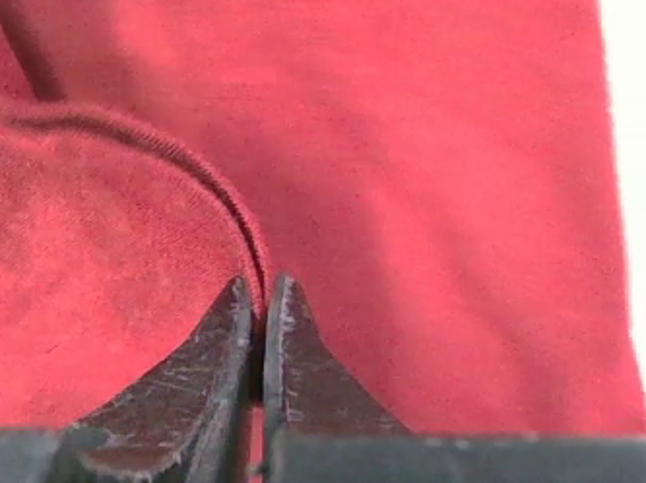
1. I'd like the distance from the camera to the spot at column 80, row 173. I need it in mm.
172
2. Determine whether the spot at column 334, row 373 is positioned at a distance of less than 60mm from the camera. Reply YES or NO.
NO.
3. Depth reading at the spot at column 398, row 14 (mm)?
171
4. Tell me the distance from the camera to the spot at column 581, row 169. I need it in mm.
184
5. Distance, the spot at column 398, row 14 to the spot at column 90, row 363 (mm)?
112
